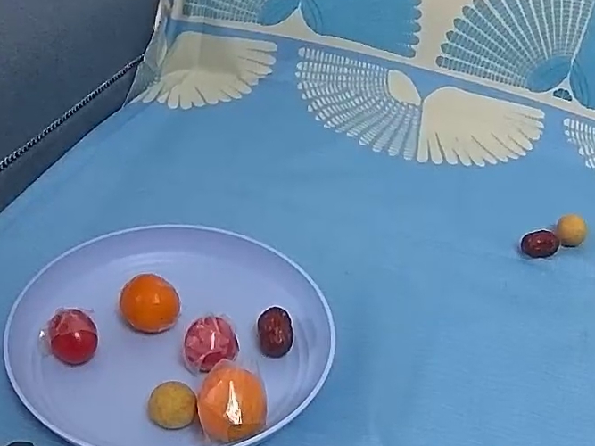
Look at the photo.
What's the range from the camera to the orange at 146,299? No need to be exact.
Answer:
0.41 m.
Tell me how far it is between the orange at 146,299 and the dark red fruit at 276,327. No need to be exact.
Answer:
0.08 m.
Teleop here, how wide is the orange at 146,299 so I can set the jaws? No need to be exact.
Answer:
0.04 m.
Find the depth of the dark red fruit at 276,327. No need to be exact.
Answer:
0.41 m.
